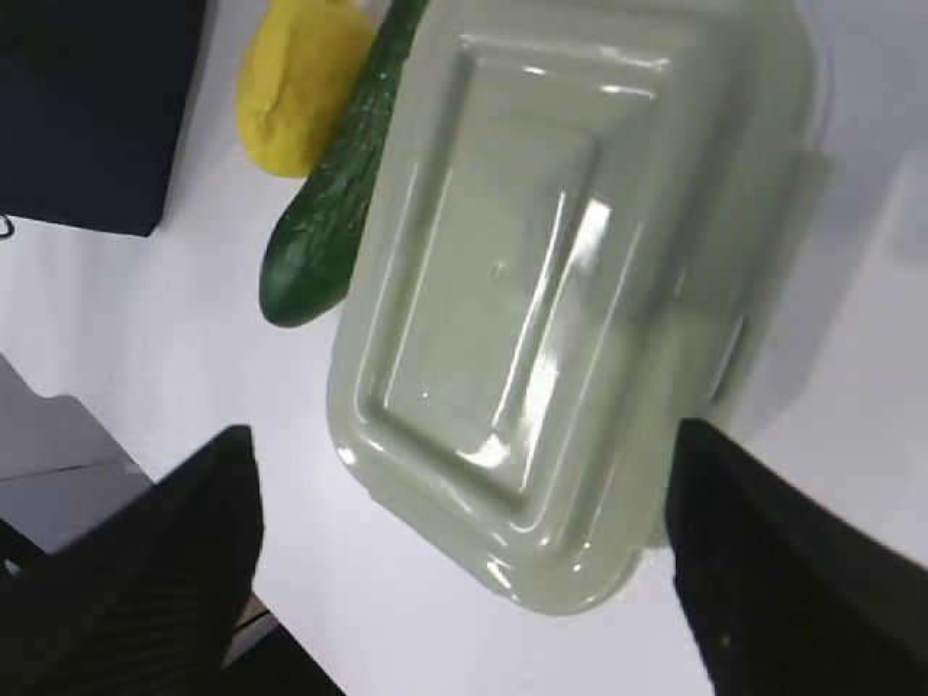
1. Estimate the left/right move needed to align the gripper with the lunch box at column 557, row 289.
Right: 22mm
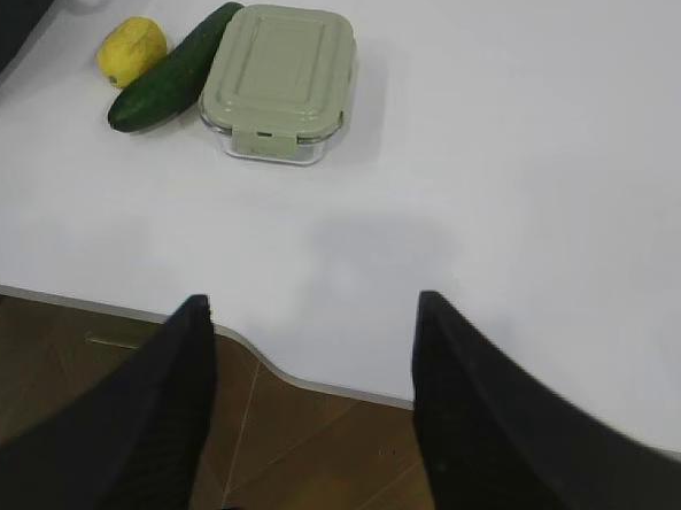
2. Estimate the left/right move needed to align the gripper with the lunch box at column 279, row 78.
Left: 17mm
